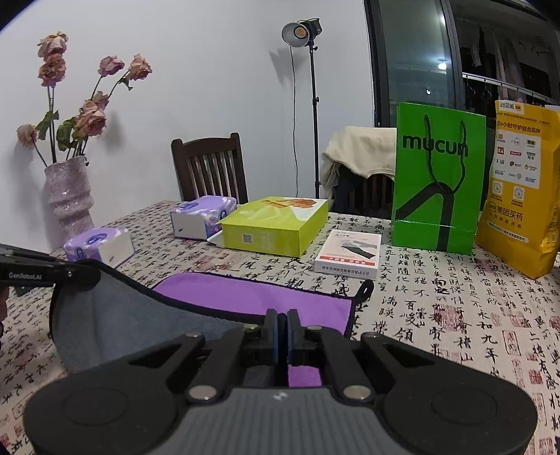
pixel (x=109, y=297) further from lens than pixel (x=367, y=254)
no
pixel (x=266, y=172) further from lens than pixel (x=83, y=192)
yes
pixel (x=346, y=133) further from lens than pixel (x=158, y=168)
yes
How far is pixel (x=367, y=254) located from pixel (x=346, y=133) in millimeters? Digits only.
1013
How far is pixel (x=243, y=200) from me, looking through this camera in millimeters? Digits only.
1316
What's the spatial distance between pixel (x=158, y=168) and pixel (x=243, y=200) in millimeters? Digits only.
497
